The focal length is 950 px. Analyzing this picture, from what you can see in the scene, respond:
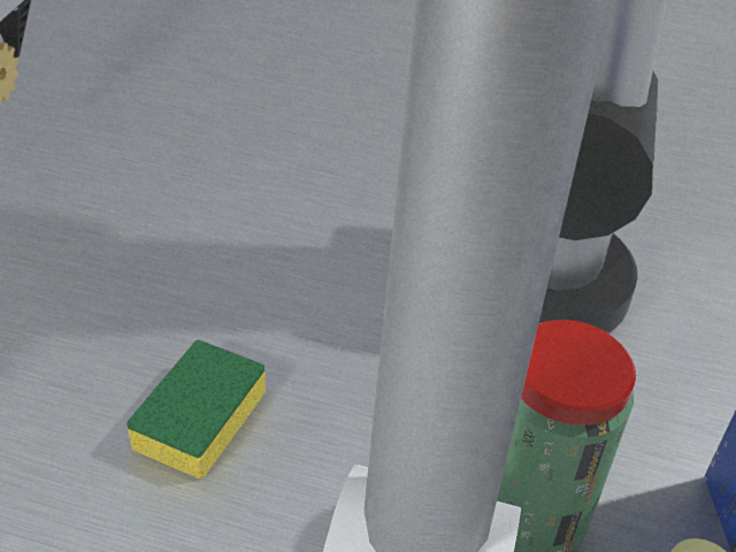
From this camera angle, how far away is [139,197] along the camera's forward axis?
85.8 centimetres

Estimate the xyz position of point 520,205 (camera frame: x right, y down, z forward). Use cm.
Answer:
(4.9, -2.3, 30.2)

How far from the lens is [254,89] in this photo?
1.004 meters

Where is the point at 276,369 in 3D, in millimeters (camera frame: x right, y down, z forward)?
(-69, 70, 711)

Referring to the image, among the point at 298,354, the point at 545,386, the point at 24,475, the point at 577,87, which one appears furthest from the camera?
the point at 298,354

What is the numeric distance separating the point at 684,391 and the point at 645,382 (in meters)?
0.029

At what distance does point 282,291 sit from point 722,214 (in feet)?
1.376

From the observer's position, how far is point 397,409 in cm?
37.3

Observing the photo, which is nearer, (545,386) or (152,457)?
(545,386)

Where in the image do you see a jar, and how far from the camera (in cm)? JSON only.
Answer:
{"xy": [566, 432], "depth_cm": 51.3}

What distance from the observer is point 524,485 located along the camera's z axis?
0.552 m

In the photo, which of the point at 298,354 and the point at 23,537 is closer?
the point at 23,537

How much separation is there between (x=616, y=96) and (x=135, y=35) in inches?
25.37

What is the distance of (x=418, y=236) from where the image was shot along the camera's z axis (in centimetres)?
32.2

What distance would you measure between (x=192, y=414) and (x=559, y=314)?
284 millimetres

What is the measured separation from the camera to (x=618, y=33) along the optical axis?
1.949ft

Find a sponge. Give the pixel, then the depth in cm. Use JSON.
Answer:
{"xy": [197, 408], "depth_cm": 64.1}

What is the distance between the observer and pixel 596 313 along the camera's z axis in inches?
28.52

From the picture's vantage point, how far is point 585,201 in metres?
0.657
